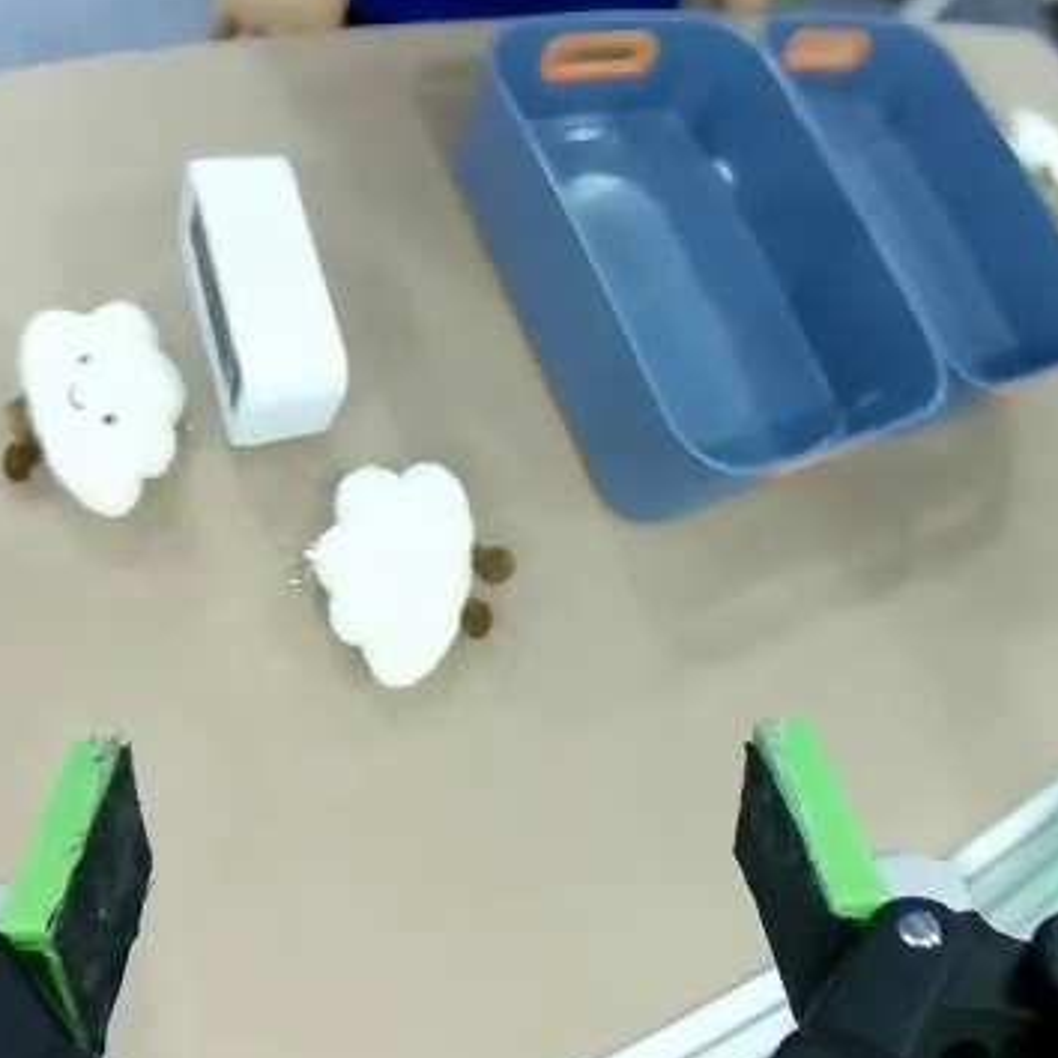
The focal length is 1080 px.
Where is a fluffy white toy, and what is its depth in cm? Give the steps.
Pixel: (103, 393)
Endpoints: (29, 421), (183, 400)
Size in the image = sqrt((183 - 29)^2 + (421 - 400)^2) = 155 px
Real size: about 7.1 cm
Distance from the camera = focal length * real size / size in the image = 1080 * 7.1 / 155 = 49.5 cm
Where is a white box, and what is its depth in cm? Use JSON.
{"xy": [270, 327], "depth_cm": 47.3}
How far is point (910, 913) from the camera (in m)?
0.10
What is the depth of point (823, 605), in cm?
59.8
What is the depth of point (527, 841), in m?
0.49
